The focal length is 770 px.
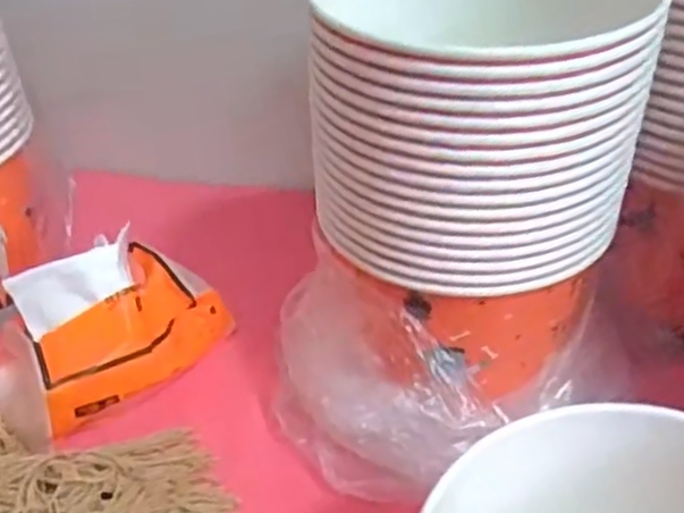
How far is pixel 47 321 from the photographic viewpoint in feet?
1.538

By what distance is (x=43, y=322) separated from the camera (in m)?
0.470

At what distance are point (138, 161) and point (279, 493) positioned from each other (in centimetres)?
47.7

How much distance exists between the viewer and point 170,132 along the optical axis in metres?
0.831

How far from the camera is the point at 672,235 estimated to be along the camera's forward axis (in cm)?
46.7

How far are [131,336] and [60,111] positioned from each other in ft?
1.361

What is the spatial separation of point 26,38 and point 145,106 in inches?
5.27

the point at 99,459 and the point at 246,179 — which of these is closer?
the point at 99,459

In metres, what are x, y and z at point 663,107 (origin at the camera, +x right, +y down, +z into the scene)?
(0.172, -0.080, 0.424)

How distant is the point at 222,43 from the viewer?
81.7 centimetres

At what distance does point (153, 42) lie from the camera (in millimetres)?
804

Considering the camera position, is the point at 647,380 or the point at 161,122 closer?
the point at 647,380

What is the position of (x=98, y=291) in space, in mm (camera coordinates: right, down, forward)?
(-148, 21, 465)

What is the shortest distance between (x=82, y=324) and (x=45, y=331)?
27 mm

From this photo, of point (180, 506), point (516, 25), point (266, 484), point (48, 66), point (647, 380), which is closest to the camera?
point (516, 25)

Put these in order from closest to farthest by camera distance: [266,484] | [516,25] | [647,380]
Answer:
[516,25] → [266,484] → [647,380]

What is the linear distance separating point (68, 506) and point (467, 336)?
8.86 inches

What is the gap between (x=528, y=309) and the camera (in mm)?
404

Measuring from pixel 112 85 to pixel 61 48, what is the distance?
0.202 feet

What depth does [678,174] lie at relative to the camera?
434 mm

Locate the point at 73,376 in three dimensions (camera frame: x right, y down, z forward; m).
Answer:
(-0.158, 0.070, 0.447)

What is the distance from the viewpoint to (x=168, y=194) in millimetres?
654

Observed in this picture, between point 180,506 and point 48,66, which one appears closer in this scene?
point 180,506
